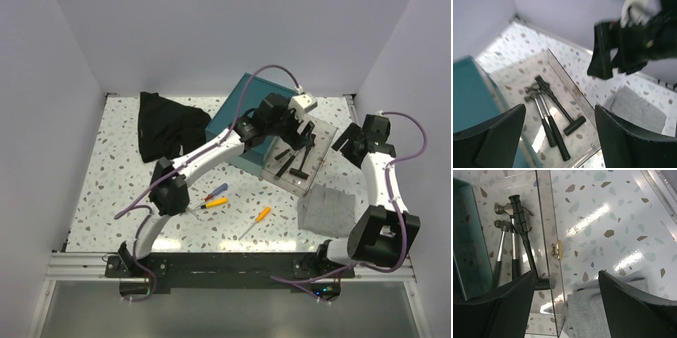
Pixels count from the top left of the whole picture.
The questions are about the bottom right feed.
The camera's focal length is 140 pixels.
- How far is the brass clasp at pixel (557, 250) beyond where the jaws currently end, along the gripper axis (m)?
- 0.088 m.
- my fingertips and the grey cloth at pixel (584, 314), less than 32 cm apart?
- Yep.
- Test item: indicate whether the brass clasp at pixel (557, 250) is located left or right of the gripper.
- Left.
